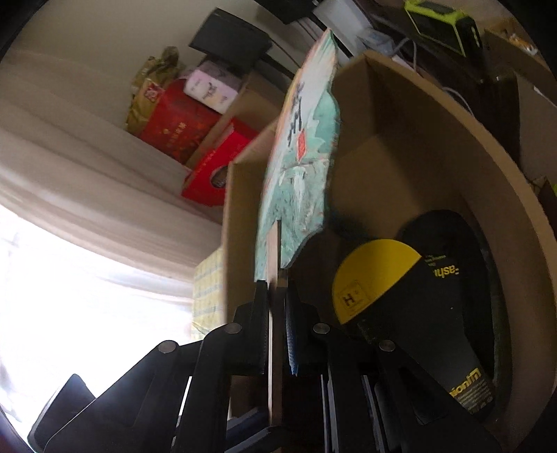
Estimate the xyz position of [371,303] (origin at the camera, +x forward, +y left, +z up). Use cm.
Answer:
(17.1, -8.7, -6.4)

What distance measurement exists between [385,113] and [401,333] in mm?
258

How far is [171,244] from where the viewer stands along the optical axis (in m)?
0.592

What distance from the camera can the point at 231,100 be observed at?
1.859 feet

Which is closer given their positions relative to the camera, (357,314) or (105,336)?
(357,314)

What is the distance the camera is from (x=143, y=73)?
44.6 centimetres

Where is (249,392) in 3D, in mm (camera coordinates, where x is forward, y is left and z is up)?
(162, 23, -154)

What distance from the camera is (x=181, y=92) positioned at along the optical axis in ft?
1.688

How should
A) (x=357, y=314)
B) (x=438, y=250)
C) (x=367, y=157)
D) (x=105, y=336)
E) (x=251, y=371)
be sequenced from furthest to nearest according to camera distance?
1. (x=105, y=336)
2. (x=367, y=157)
3. (x=357, y=314)
4. (x=438, y=250)
5. (x=251, y=371)

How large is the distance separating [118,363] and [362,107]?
85.7cm

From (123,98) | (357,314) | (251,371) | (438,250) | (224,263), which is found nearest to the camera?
(251,371)

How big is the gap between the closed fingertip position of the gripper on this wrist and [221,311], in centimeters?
9.4

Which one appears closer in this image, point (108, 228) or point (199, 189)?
point (108, 228)

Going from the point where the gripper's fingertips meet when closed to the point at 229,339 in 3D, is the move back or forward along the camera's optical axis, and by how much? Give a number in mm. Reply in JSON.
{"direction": "back", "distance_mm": 54}

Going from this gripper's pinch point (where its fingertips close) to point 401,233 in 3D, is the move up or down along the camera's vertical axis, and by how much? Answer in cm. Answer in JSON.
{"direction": "up", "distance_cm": 3.5}

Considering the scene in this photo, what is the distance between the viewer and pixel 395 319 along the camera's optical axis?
0.149m

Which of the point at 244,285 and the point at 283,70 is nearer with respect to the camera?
the point at 244,285

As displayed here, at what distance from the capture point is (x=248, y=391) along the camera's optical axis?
0.532 ft

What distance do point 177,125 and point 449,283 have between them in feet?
2.468

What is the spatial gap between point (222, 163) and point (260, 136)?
38.7cm

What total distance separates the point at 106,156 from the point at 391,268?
75.0 cm

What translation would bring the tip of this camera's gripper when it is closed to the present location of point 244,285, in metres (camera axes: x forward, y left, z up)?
(0.092, 0.032, -0.020)

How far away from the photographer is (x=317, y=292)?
241 millimetres

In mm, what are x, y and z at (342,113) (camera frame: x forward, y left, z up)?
(230, -85, 148)

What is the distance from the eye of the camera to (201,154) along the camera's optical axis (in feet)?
2.199

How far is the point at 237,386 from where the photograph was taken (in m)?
0.160

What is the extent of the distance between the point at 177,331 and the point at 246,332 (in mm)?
688
